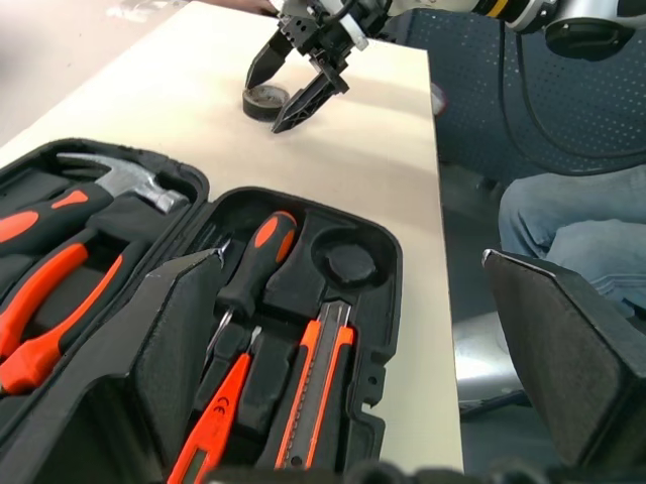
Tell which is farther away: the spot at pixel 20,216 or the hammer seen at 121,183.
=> the hammer seen at 121,183
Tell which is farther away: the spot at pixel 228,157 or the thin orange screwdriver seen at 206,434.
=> the spot at pixel 228,157
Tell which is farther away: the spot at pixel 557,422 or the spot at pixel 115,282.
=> the spot at pixel 115,282
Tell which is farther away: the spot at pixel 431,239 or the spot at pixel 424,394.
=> the spot at pixel 431,239
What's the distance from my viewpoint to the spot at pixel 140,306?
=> 6.9cm
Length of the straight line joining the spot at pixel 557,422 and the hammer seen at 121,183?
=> 30.0cm
